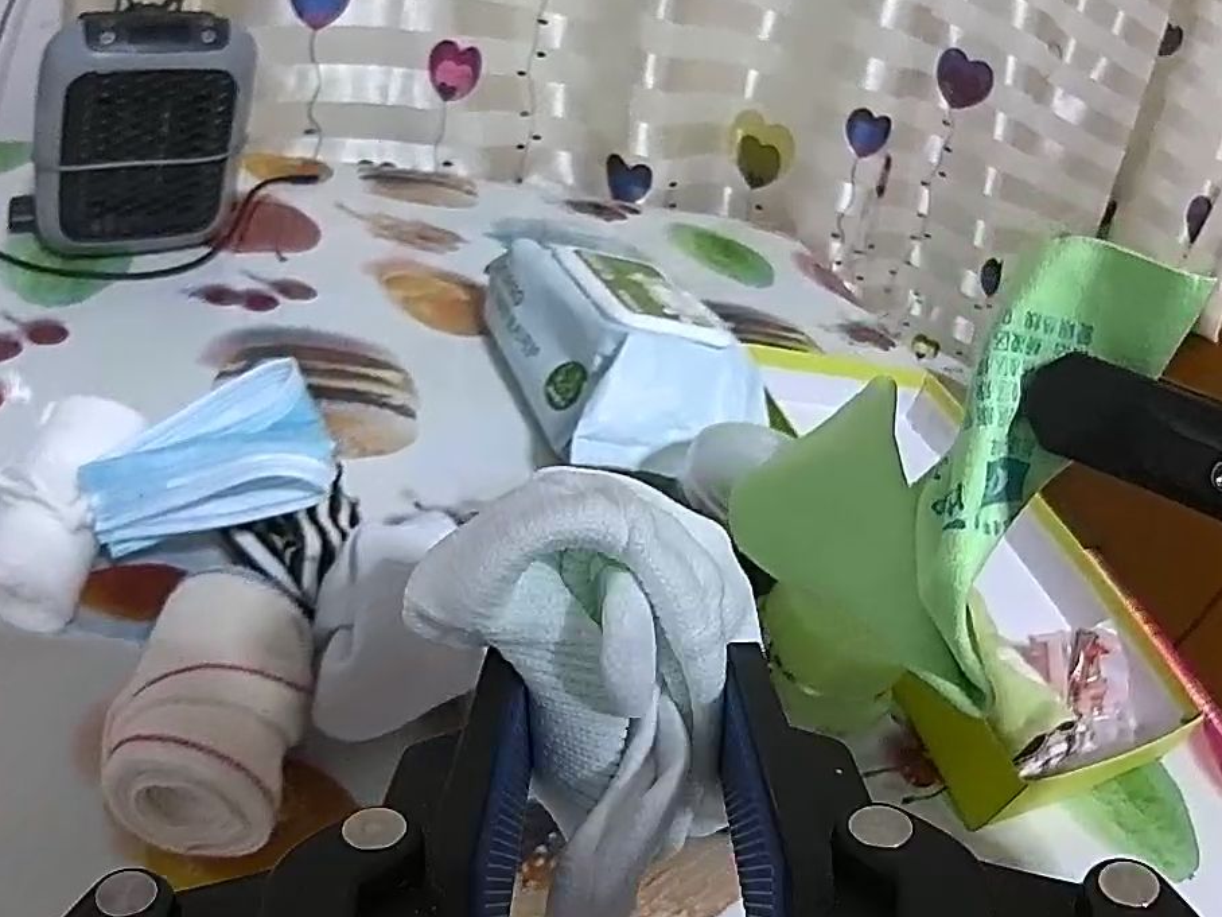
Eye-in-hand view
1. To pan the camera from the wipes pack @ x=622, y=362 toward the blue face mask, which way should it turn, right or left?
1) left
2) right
1) left
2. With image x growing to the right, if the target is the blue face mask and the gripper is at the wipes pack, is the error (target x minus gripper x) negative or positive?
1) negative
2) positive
1) negative
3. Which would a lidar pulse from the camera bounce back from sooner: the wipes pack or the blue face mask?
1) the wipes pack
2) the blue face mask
2) the blue face mask
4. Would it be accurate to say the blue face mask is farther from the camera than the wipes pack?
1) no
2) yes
1) no
